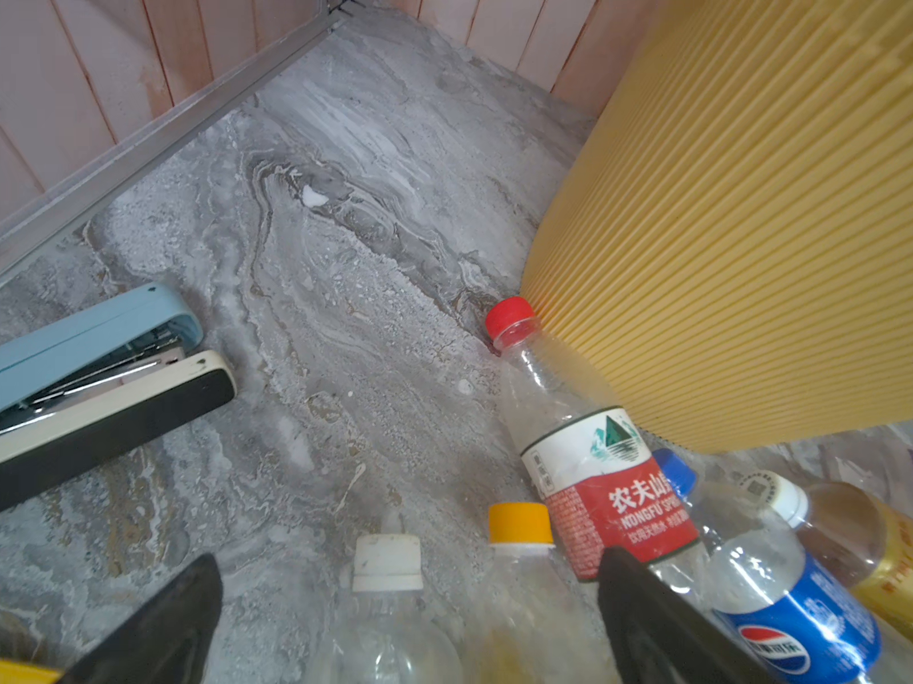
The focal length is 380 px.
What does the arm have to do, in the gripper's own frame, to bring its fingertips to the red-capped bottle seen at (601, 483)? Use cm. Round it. Right: 9 centimetres, down: 5 centimetres, forward: 8 centimetres
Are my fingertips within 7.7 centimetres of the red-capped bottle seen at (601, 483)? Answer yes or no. No
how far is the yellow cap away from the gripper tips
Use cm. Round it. 11 centimetres
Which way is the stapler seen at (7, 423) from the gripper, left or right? Left
